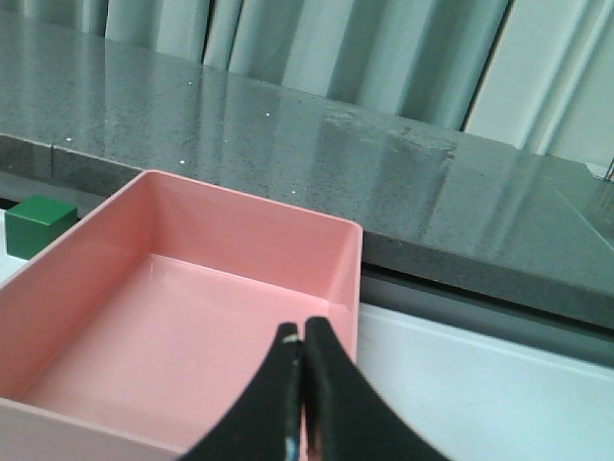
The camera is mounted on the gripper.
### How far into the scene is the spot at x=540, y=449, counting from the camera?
44.1 cm

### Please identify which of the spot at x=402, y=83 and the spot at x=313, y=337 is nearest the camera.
The spot at x=313, y=337

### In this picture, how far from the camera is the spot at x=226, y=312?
50.2 cm

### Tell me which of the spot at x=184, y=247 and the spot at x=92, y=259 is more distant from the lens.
The spot at x=184, y=247

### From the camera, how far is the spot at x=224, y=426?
7.4 cm

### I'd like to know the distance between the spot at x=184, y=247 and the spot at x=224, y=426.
49.8 cm

